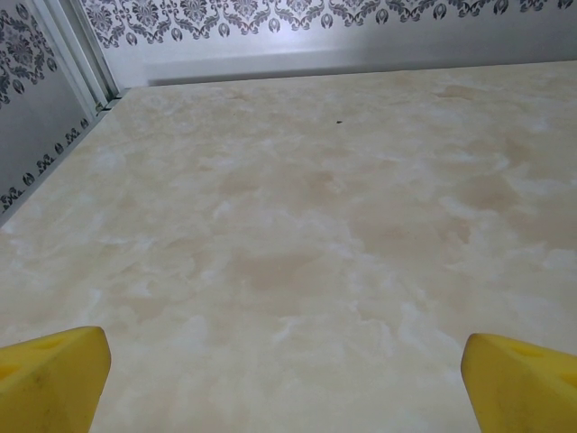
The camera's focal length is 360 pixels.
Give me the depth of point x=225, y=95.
15.2 in
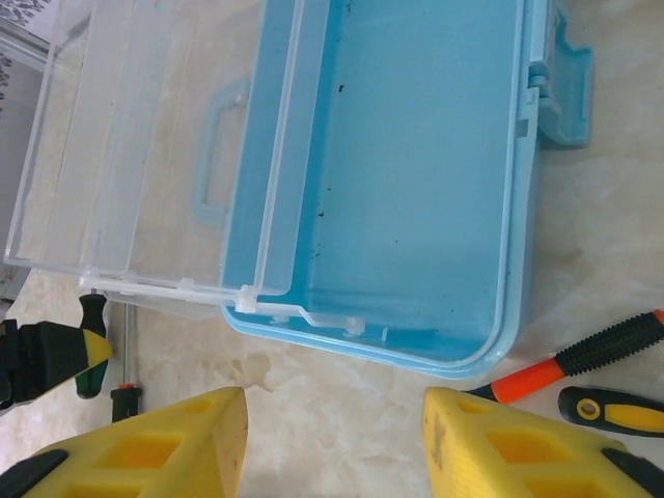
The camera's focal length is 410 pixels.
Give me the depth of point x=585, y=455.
2.4 in
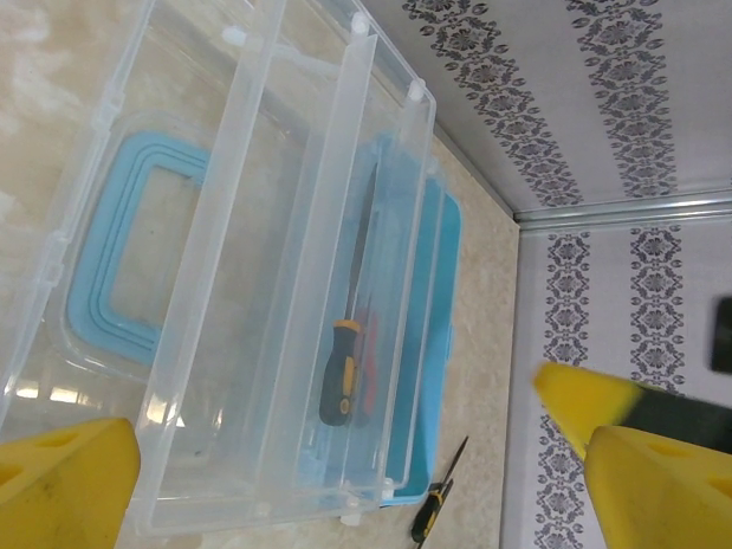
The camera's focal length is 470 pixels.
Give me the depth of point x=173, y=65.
11.1 in
